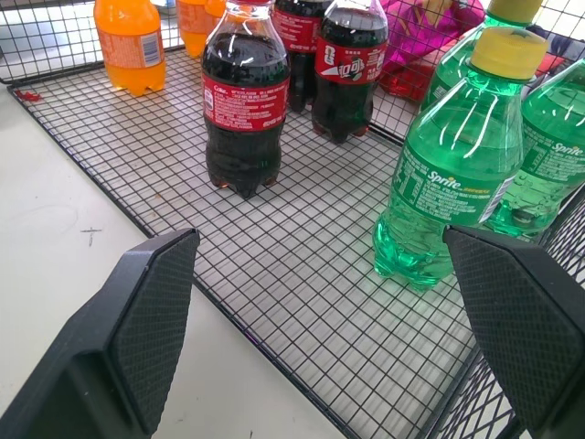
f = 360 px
Is pixel column 269, row 204 nearer the camera than pixel column 47, row 288 is? (yes/no)
no

How far into the scene is pixel column 478, row 141, counting from the camera, in cm? Round it.
18

Which is at a greater distance from the camera, pixel column 497, row 36 or pixel column 157, row 139?
pixel column 157, row 139

I'd like the distance from the camera to pixel column 402, row 305. Report lengths in cm. Round it.
25

Determine whether pixel column 481, row 119 is located at a distance greater than 8 cm from the camera. (yes/no)
yes

Between pixel column 402, row 305 and pixel column 497, row 36, what's the distance, in cm? Round it.
17

